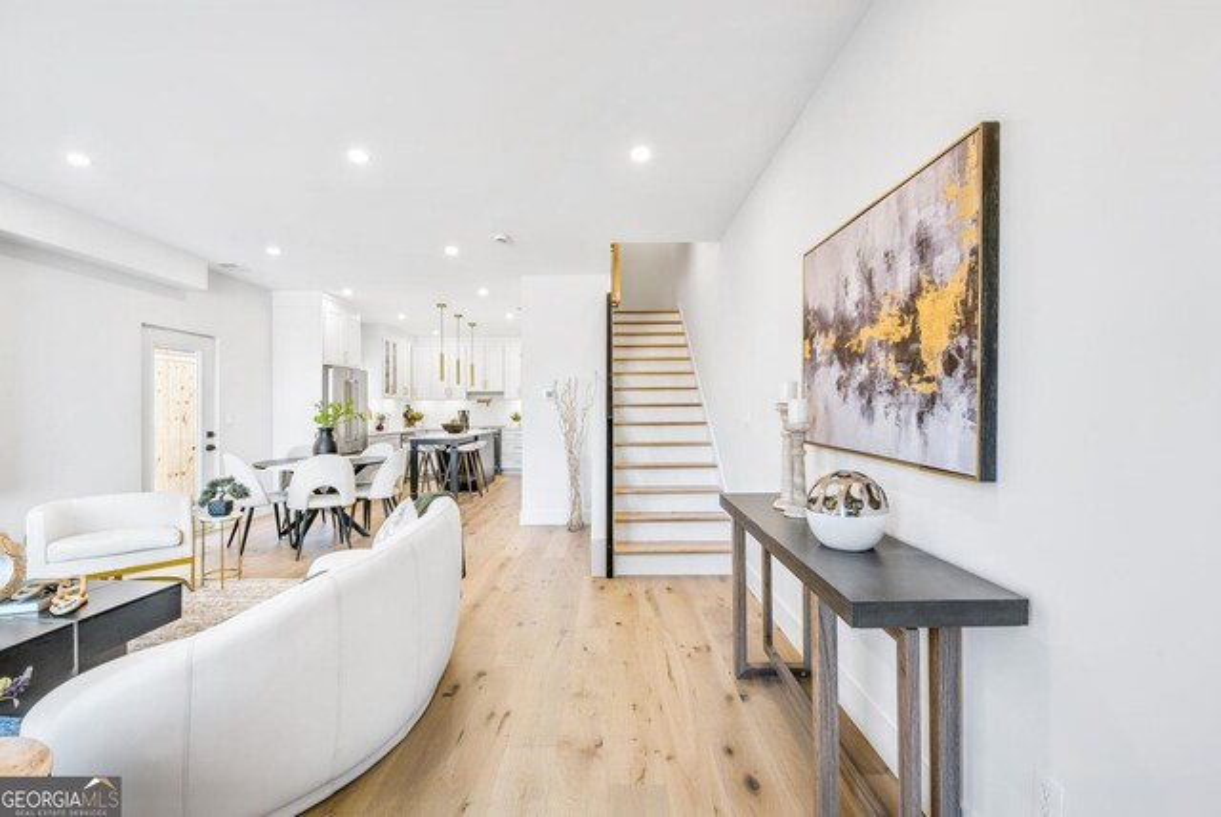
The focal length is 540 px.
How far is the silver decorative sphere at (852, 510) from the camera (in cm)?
167.1
